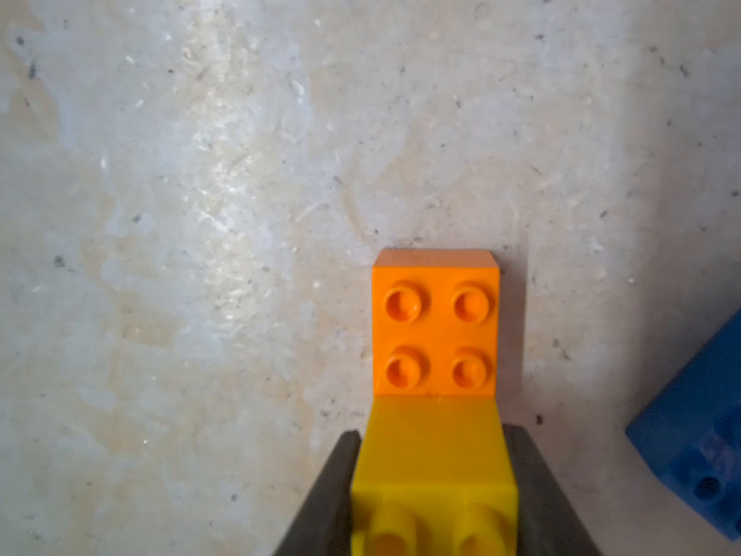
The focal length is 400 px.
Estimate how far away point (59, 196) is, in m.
0.115
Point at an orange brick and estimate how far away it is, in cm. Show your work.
Pixel: (434, 288)
Edges: (372, 322), (497, 323)
Size in the image = √((497 - 372)² + (323 - 322)²) = 125 px
Real size ≈ 3.1 cm
Depth = focal length × real size / size in the image = 400 × 3.1 / 125 = 9.9 cm
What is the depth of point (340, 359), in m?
0.126
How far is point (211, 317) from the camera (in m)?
0.122
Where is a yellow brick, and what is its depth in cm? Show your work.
Pixel: (434, 494)
Edges: (352, 483), (516, 485)
Size in the image = √((516 - 352)² + (485 - 483)²) = 164 px
Real size ≈ 3.1 cm
Depth = focal length × real size / size in the image = 400 × 3.1 / 164 = 7.6 cm
